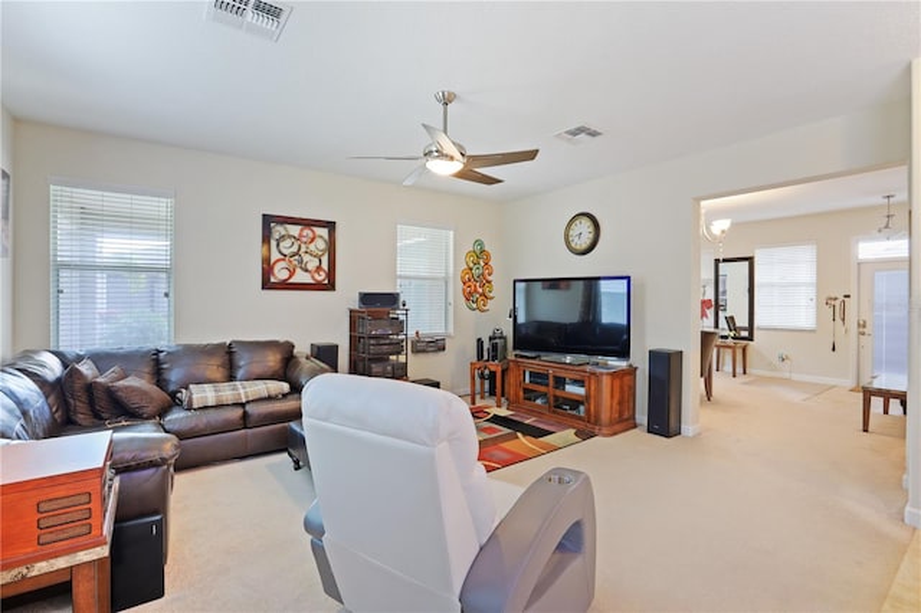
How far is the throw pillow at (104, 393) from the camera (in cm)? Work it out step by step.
Endpoints: (111, 367), (110, 421)
Actual size: about 37.1 cm
Size in pixels = sqrt((111 - 110)^2 + (421 - 367)^2) = 54 px
Focal length: about 450 px
Distance = focal length * actual size / size in pixels = 450 * 37.1 / 54 = 309.2 cm
